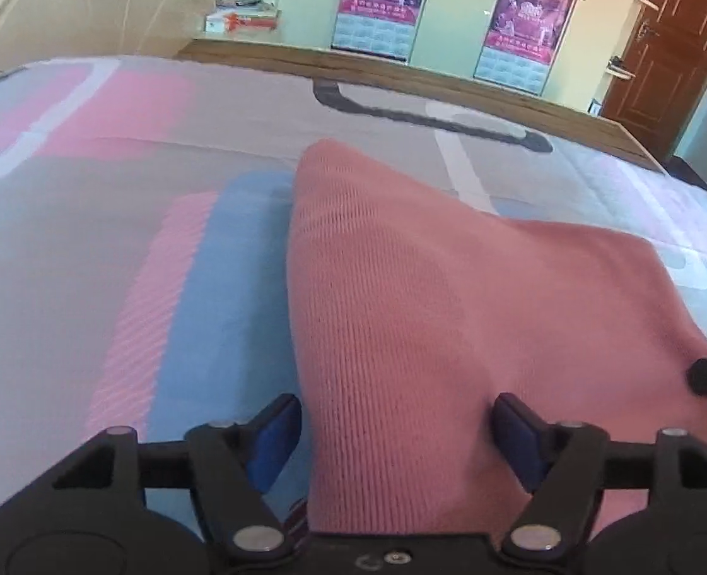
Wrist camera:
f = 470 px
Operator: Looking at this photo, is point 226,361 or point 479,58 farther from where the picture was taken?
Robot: point 479,58
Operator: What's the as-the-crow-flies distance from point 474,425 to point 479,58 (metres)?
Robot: 2.460m
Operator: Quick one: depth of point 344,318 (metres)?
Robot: 0.157m
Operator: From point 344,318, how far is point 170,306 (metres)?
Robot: 0.105m
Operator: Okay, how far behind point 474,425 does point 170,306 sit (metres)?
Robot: 0.077m
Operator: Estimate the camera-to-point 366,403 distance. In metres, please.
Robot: 0.135m
